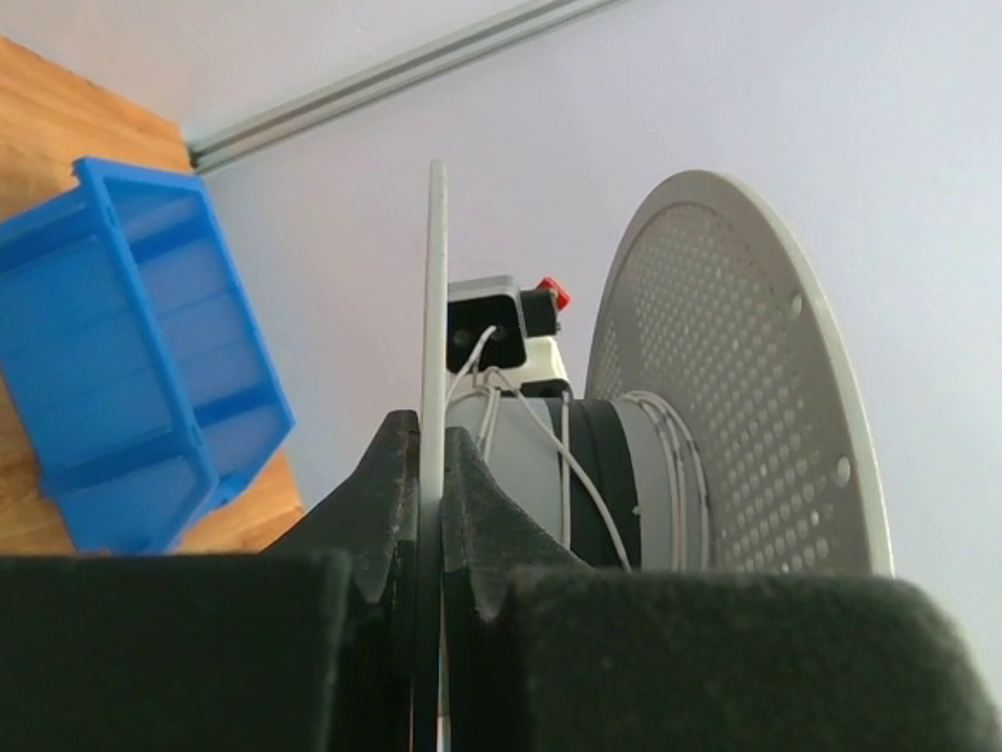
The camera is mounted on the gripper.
is the blue bin at pixel (121,356) over 8 cm wide
Answer:
yep
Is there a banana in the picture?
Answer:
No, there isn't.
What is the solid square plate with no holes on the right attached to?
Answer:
The plate is round and full of holes; it's attached to a grey cylindrical device.
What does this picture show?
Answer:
Dark gripper fingers hold a thin, pale, upright strip, with a blue plastic bin on a wooden surface to the left and a grey cylindrical device with a perforated disc to the right, against a pale background.
